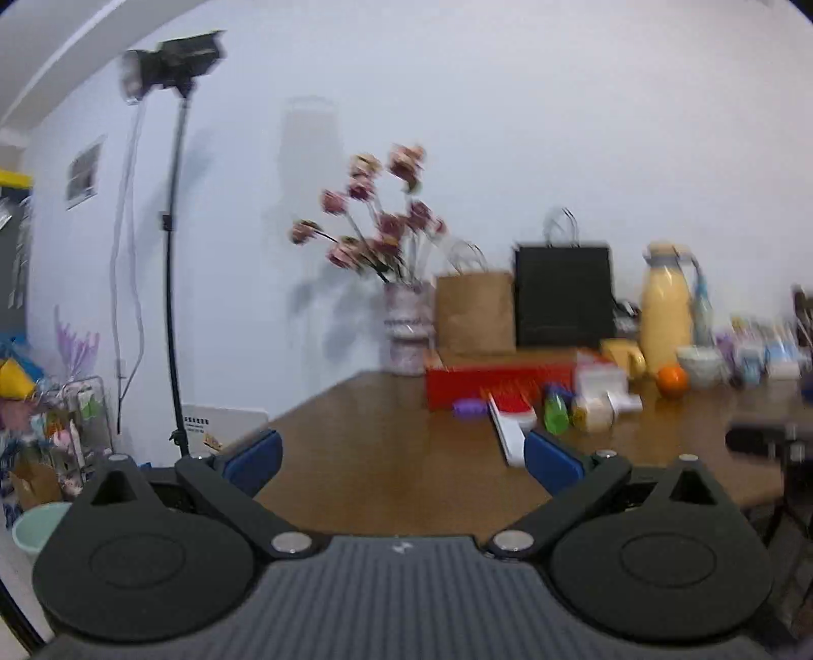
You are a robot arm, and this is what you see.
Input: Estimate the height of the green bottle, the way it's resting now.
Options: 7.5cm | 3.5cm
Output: 3.5cm
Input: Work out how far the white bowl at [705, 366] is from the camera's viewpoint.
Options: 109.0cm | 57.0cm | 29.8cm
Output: 57.0cm
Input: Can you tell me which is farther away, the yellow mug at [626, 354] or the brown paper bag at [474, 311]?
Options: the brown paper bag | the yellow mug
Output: the brown paper bag
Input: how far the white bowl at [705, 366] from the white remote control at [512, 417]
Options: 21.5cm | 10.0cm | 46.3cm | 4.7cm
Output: 46.3cm
